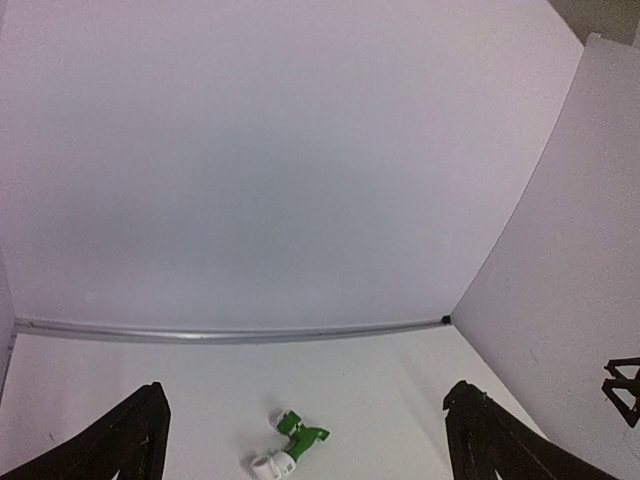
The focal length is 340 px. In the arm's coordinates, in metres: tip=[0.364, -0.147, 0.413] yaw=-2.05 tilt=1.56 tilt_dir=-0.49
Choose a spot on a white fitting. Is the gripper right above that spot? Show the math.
White fitting: pixel (274, 467)
Where the gripper would land: below the image
Offset right in the image ≈ 0.091 m
Offset up in the image ≈ 0.160 m
Image right, in the arm's axes = (cos(yaw), sin(yaw)) = (cos(-2.05), sin(-2.05)) = (-0.461, -0.887)
Image up, in the arm's axes = (-sin(yaw), cos(yaw)) = (0.887, -0.461)
Move = offset right * image right + offset up * image up = 0.091 * (-0.461, -0.887) + 0.160 * (0.887, -0.461) = (0.100, -0.154) m
New position = tip + move = (0.364, -0.147) + (0.100, -0.154) = (0.464, -0.301) m
Distance to move = sqrt(0.100^2 + (-0.154)^2) = 0.184 m
Lined up (within 0.02 m)? 0.184 >= 0.02, so no
